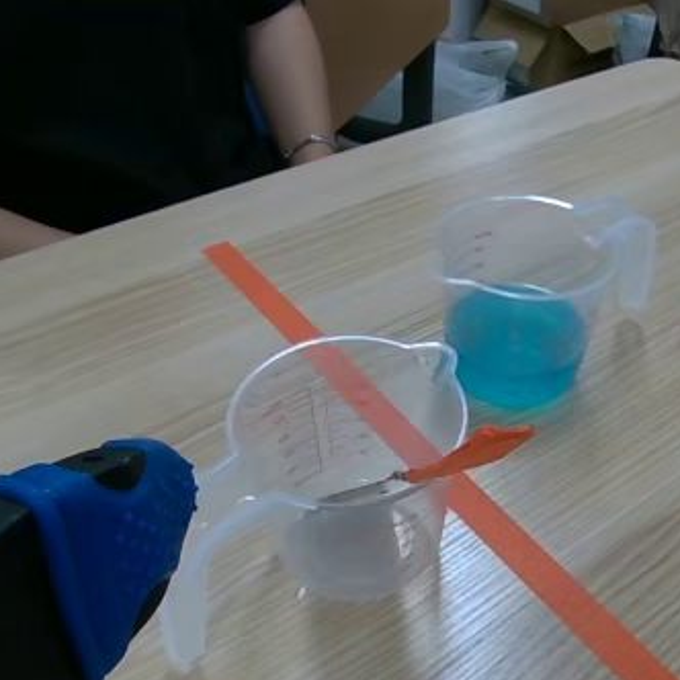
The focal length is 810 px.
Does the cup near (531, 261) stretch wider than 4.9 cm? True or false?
true

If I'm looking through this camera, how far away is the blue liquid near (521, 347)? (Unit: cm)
40.8 cm

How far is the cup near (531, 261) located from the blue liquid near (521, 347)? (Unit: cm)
7.4 cm

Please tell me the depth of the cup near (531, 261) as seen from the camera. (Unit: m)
0.457 m

